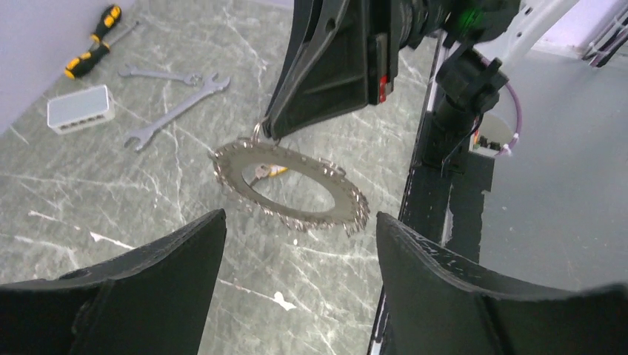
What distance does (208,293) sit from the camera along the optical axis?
0.126 metres

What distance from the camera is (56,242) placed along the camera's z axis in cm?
47.0

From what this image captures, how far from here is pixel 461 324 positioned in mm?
64

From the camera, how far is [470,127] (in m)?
0.516

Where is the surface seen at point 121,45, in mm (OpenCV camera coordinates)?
(-411, -288, 679)

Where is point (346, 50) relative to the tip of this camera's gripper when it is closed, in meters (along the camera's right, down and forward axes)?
(0.029, -0.108, 0.074)

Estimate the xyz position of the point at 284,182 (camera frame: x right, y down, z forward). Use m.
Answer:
(-0.047, 0.004, 0.513)

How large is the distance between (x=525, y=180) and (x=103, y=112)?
2.380 ft

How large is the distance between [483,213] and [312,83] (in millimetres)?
382

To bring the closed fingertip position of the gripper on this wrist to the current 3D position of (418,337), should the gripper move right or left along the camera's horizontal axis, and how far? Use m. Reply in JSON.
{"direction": "right", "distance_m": 0.036}

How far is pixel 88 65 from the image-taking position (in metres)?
0.630

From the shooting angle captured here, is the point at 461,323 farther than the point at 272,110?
No

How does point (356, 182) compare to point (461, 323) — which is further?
point (356, 182)

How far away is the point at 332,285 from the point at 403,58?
0.470 metres

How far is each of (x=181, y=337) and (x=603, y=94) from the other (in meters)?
0.794

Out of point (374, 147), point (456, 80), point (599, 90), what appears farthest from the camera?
point (599, 90)

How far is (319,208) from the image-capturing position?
0.489 m

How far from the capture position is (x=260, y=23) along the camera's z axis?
0.709 metres

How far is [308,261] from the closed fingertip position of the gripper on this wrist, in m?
0.317

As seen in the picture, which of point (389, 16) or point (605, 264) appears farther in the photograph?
point (605, 264)

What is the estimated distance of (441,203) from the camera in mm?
488

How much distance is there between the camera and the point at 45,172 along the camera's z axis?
528mm

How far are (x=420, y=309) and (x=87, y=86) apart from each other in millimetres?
746

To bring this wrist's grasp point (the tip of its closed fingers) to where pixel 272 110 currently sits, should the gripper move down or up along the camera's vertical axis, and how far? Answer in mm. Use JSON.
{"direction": "up", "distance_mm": 64}

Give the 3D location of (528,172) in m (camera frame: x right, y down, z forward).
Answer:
(0.348, -0.011, 0.512)

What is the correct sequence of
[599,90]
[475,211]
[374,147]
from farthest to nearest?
1. [599,90]
2. [374,147]
3. [475,211]

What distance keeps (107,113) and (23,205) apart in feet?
0.644
